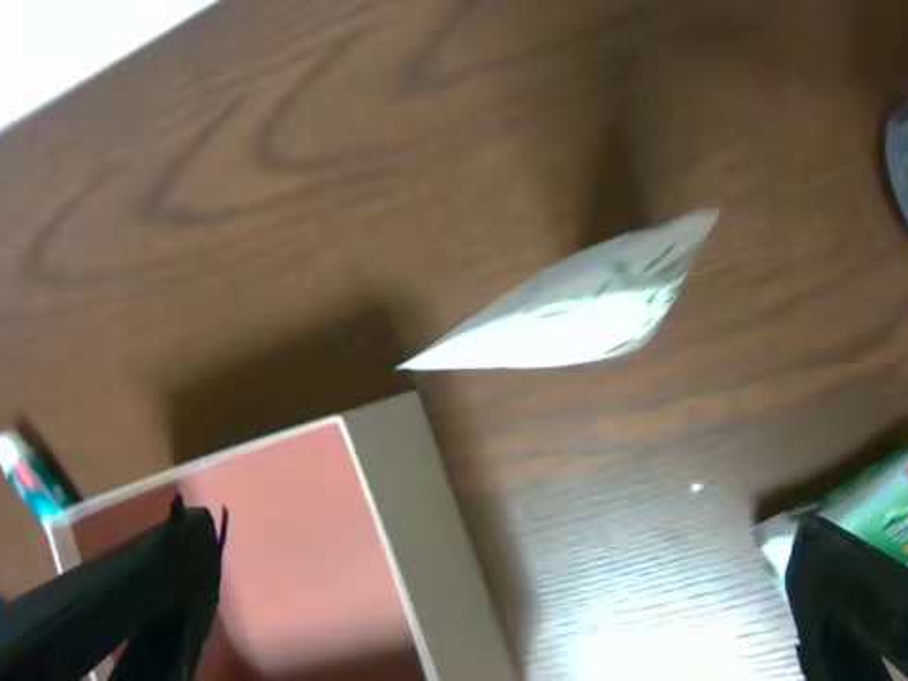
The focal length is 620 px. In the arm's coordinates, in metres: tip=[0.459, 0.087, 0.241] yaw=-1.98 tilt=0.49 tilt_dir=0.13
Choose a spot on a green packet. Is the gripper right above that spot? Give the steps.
Green packet: at (905, 507)
Spot straight below the gripper: (622, 396)
Gap right in the picture ≈ 0.129 m
Gap up in the picture ≈ -0.043 m
Picture right, in the arm's axes = (cos(yaw), sin(yaw)) = (cos(-1.98), sin(-1.98)) = (-0.398, -0.917)
Picture up, in the arm's axes = (-sin(yaw), cos(yaw)) = (0.917, -0.398)
Move = gap right × picture right + gap up × picture up = 0.129 × (-0.398, -0.917) + (-0.043) × (0.917, -0.398) = (-0.091, -0.101) m
New position = tip + move = (0.459, 0.087) + (-0.091, -0.101) = (0.368, -0.014) m
Distance to move = √((-0.091)² + (-0.101)²) = 0.136 m
Lined up (within 0.02 m)? 0.136 ≥ 0.02, so no
